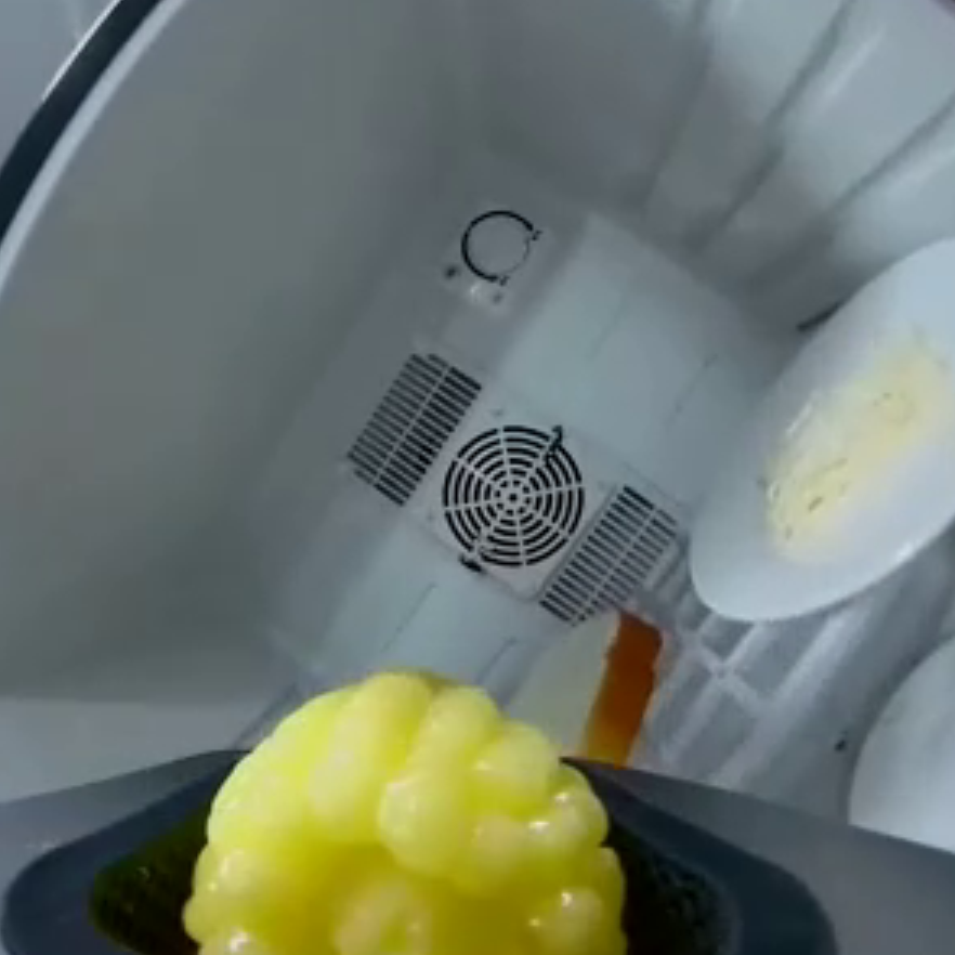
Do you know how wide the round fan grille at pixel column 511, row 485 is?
~78 millimeters
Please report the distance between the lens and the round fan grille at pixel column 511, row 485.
~265 millimeters
